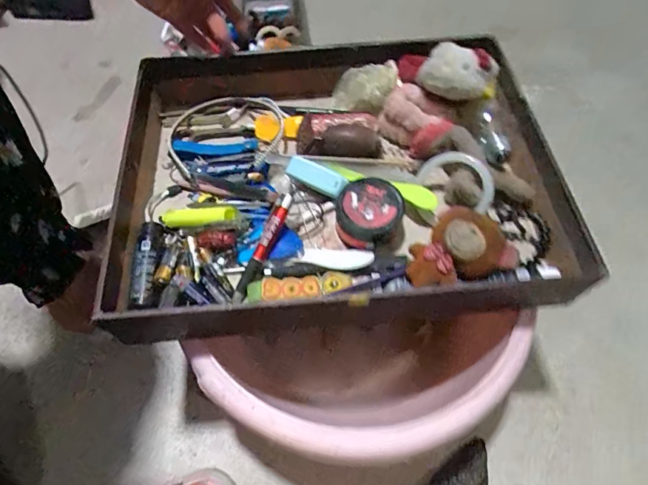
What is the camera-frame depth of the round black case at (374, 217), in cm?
42.0
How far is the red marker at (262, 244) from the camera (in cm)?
40.0
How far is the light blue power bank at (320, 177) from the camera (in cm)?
44.2
